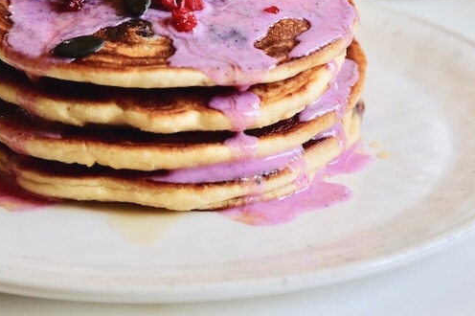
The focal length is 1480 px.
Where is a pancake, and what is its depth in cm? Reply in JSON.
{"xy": [162, 65], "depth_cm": 38.8}
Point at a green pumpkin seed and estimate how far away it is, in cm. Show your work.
Position in the image: (79, 47)
Edge pixels: (53, 52), (105, 41)
Size in pixels = sqrt((105 - 53)^2 + (52 - 41)^2) = 53 px
Real size: about 1.4 cm
Distance from the camera = focal length * real size / size in pixels = 1480 * 1.4 / 53 = 39.1 cm
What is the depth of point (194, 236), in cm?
38.6
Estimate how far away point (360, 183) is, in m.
0.417
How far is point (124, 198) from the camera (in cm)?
39.6
